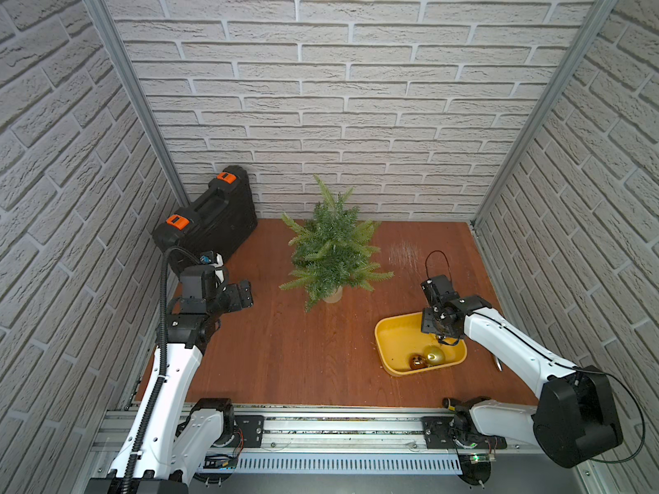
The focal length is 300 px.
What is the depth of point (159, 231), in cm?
82.7
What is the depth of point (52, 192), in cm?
60.1
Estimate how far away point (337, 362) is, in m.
0.872
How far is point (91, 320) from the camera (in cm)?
71.7
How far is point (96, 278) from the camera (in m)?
0.732
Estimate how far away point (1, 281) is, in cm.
51.0
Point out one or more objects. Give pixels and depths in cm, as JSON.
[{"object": "beige tree pot", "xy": [337, 295], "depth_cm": 97.0}, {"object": "small green christmas tree", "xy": [328, 254], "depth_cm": 82.8}, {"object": "black plastic tool case", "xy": [218, 219], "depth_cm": 93.5}]
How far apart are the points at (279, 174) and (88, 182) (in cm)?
58.0
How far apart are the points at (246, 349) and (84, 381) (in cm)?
38.6
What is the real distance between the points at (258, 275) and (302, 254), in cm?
26.6
